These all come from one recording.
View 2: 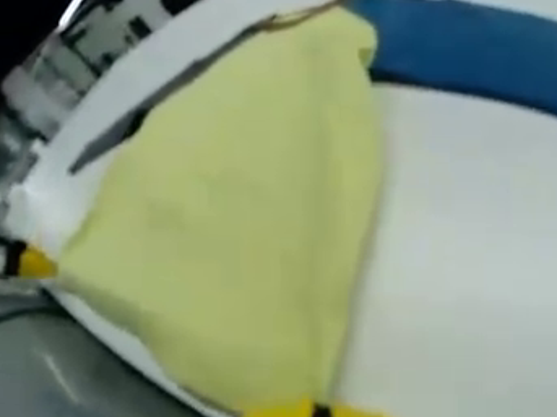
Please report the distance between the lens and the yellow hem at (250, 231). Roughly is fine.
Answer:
About 18cm.
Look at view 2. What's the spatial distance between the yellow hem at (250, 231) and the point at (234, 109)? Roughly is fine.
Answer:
Straight line: 15cm.
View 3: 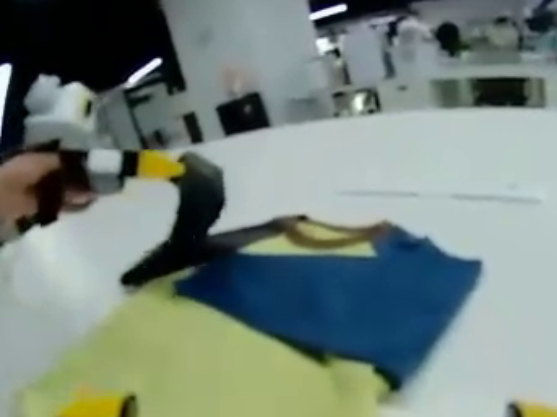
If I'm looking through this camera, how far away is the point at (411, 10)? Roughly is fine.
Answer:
526cm from the camera.
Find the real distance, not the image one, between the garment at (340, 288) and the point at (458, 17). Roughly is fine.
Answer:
The distance is about 667cm.
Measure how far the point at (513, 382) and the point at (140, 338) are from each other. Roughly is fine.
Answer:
Estimated: 32cm.
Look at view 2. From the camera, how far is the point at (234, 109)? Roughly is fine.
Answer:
Its depth is about 29cm.
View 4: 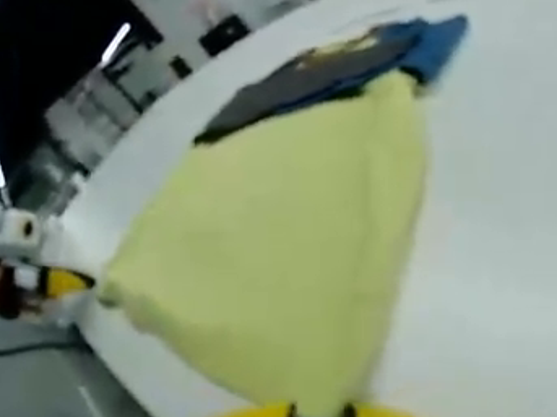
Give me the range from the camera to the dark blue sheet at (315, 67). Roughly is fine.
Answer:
Approximately 39cm.
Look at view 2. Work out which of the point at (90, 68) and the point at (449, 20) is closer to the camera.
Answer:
The point at (449, 20) is closer.
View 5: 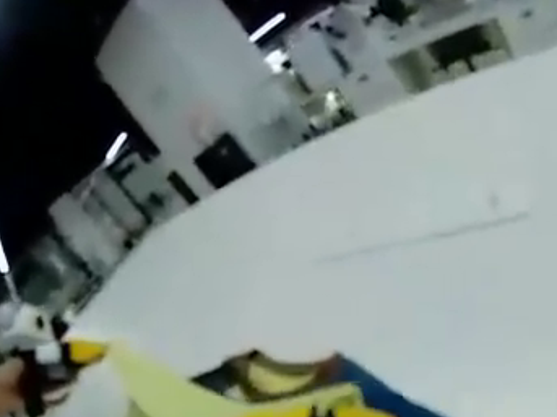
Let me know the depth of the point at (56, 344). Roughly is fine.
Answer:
32cm from the camera.
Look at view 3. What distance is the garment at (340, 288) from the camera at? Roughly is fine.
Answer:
Close to 28cm.
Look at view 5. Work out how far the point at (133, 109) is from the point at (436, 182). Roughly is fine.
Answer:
Straight line: 328cm.
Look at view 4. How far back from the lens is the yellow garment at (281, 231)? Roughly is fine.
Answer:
21cm or so.
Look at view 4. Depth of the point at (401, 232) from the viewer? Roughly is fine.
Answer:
Its depth is about 15cm.
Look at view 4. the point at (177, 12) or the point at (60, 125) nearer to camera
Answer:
Pretty sure it's the point at (177, 12).
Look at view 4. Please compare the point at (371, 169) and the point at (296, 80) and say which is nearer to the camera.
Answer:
Going with the point at (371, 169).
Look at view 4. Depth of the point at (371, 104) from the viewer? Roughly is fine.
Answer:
The camera is 25cm from the point at (371, 104).
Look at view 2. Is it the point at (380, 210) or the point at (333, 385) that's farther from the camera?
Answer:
The point at (380, 210), it's more distant.
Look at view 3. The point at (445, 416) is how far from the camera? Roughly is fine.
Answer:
I'd say 15cm.
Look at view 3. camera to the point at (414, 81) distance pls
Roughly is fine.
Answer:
Roughly 207cm.
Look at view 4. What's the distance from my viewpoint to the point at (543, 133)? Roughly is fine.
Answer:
Around 14cm.
